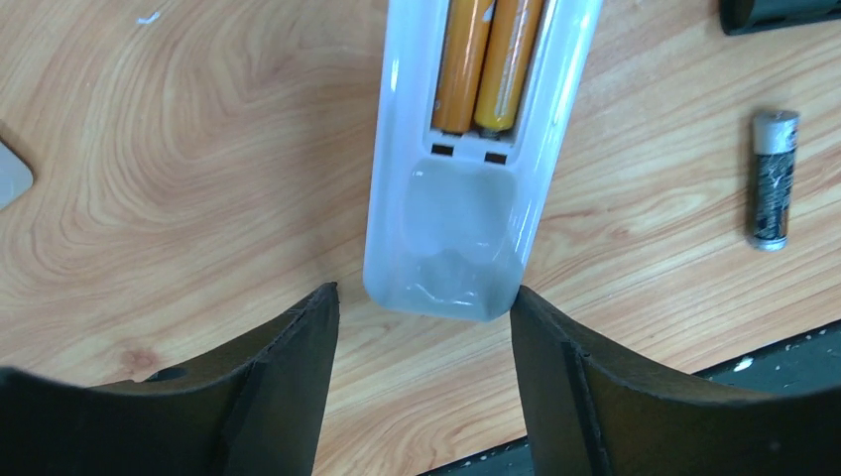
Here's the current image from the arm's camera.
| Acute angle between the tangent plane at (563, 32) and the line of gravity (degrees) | 87° |
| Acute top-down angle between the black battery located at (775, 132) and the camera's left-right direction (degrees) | 73° |
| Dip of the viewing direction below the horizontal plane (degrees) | 63° |
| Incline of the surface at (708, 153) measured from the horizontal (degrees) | 0° |
